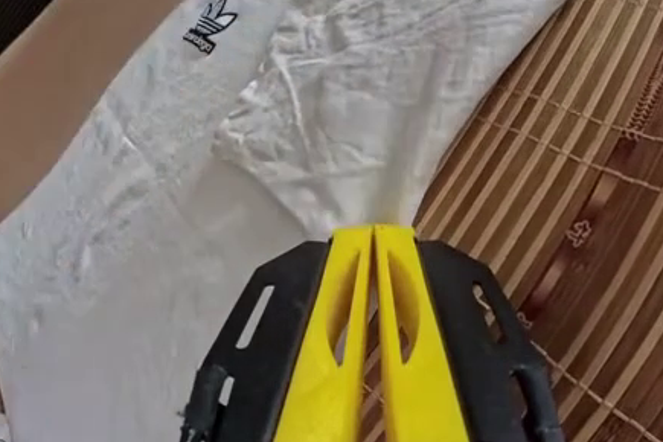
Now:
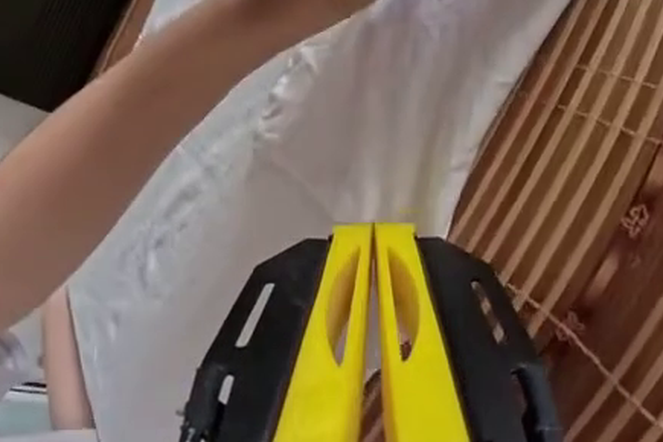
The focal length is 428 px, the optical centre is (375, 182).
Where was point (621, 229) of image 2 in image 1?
[565, 240]
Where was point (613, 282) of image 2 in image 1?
[559, 285]
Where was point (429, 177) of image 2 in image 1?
[391, 186]
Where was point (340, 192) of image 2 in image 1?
[305, 197]
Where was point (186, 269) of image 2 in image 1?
[126, 265]
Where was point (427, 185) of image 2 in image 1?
[391, 193]
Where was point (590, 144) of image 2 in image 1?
[542, 166]
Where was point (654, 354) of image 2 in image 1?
[597, 343]
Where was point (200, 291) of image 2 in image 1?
[140, 288]
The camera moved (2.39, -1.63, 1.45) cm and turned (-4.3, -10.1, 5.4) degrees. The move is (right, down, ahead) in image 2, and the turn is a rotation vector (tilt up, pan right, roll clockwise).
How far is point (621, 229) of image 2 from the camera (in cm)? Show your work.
In image 1: (565, 240)
Lens distortion: too large to triangulate
Depth ≈ 16.0 cm
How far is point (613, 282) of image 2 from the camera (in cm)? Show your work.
In image 1: (559, 285)
Lens distortion: too large to triangulate
Depth ≈ 15.6 cm
